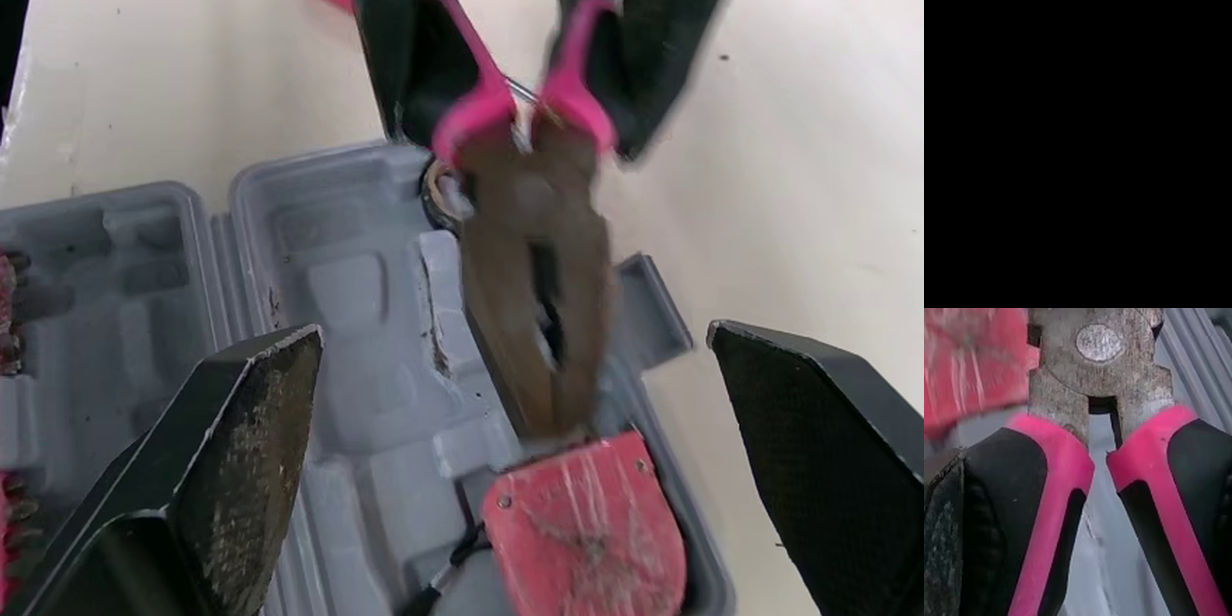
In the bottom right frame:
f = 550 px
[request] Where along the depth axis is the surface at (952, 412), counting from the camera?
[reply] about 20.5 centimetres
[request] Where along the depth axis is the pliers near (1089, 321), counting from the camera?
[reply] about 9.8 centimetres
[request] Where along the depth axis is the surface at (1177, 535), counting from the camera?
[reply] about 7.9 centimetres
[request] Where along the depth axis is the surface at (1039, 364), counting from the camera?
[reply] about 9.5 centimetres
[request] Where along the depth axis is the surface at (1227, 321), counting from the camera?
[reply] about 24.0 centimetres
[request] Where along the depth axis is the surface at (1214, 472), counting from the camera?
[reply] about 8.3 centimetres
